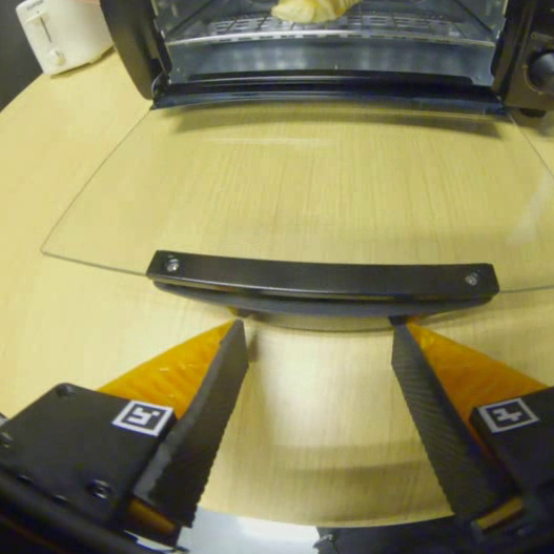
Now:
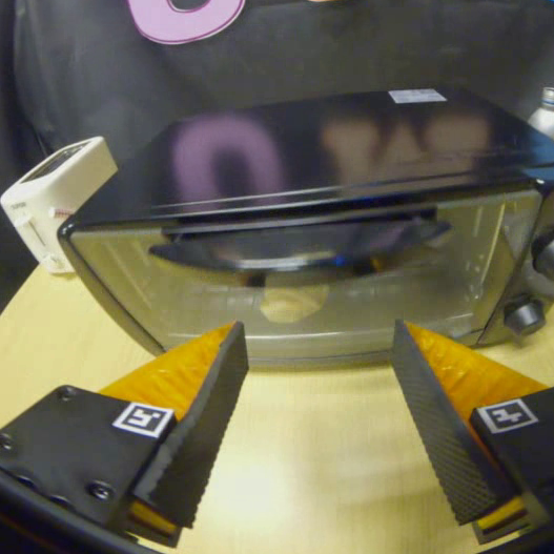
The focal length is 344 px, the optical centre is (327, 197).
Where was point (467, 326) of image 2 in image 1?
[488, 73]
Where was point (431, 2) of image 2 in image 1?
out of view
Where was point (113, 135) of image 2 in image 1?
out of view
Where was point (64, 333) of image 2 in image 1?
[49, 129]
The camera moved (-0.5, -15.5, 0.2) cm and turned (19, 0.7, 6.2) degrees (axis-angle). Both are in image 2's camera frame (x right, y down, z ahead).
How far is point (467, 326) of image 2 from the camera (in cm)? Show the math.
In image 1: (488, 73)
Lens distortion: too large to triangulate
Depth by eye ≈ 24.1 cm
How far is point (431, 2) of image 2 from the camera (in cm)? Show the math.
In image 1: out of view, so can't triangulate
Depth by eye ≈ 52.5 cm
